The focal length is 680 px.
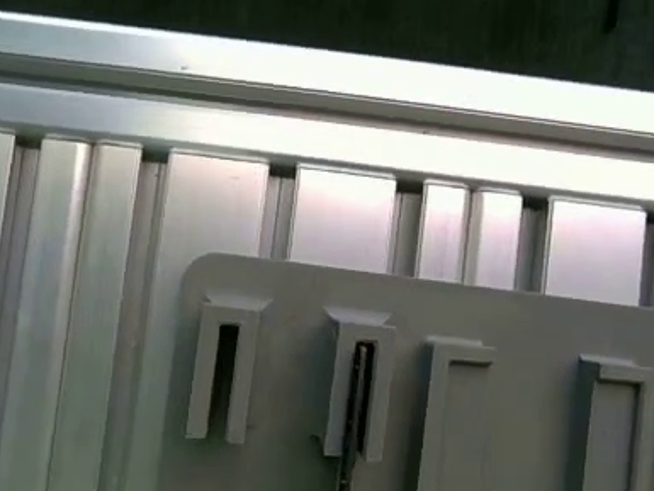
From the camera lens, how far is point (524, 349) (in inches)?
8.03

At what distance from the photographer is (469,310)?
0.203 metres

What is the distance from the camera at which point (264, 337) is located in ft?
0.647

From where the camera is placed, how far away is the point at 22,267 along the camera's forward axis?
19.9 cm

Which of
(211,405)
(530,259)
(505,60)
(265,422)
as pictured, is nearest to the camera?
(211,405)

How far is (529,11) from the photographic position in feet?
3.588

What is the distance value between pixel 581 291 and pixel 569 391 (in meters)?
0.031

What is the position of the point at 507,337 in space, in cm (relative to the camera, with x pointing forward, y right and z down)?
(20.4, 5.3, 2.7)

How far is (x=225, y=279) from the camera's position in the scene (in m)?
0.198

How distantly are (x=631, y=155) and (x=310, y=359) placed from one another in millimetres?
122

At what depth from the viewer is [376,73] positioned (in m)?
0.212

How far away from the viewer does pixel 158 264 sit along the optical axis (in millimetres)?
201

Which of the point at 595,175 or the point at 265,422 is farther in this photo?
the point at 595,175

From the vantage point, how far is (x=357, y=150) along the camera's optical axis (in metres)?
0.211

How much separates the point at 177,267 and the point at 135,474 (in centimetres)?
6.3

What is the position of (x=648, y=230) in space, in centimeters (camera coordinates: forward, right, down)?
(22.3, 10.2, -0.5)

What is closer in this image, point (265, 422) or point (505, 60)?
point (265, 422)

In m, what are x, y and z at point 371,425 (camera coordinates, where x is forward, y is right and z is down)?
(0.175, 0.011, 0.047)

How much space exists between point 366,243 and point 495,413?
6.3cm

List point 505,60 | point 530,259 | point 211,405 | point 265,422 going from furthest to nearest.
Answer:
point 505,60 → point 530,259 → point 265,422 → point 211,405

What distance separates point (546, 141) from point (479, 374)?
0.079m

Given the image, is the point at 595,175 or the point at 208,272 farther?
the point at 595,175

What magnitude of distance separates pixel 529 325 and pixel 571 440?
3.6 centimetres
